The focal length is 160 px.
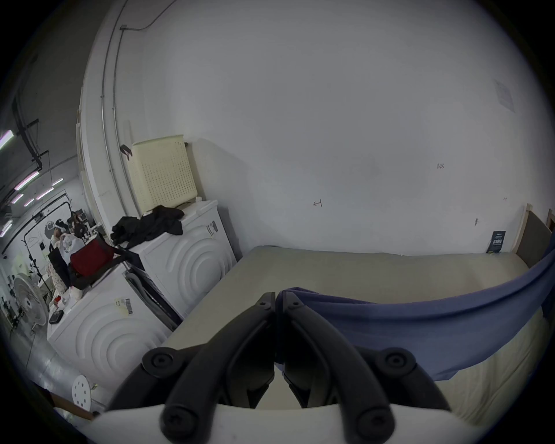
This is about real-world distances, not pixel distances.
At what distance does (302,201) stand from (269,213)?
0.231 meters

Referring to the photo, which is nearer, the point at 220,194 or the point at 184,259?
the point at 184,259

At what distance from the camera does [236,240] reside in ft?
4.081

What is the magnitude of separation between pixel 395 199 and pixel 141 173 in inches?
52.81

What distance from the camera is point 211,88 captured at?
2.428 feet

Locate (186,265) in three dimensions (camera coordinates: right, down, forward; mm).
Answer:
(-479, 225, 757)

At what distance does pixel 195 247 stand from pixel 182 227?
0.142 m

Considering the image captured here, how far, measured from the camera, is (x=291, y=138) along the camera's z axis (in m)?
0.737

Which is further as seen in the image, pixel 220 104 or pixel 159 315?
pixel 220 104

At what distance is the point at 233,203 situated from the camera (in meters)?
1.082

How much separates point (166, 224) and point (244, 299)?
1.680 feet

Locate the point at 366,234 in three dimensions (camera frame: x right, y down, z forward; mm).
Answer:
(479, 66, 804)

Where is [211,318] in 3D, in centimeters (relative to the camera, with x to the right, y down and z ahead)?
(-28.1, 40.7, 58.7)

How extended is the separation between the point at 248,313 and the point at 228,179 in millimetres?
1028

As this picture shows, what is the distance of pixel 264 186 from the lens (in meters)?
0.927

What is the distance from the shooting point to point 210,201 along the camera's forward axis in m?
0.990

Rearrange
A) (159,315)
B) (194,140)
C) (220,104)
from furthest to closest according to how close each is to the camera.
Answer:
(194,140) → (220,104) → (159,315)

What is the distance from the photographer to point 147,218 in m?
0.669

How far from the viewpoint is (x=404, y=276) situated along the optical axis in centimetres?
57.5

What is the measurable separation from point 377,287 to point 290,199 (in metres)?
0.623

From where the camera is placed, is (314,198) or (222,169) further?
(222,169)

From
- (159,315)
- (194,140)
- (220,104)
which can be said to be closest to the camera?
(159,315)

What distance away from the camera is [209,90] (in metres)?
0.749
